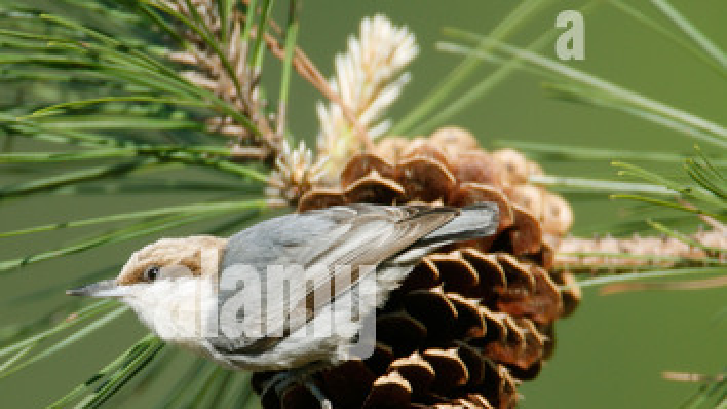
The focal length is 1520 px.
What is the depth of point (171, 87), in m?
0.33
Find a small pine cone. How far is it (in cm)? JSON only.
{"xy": [426, 350], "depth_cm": 33.3}
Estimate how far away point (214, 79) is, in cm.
34.8
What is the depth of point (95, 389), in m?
0.34
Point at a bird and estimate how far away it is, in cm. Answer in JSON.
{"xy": [288, 282], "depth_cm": 37.9}
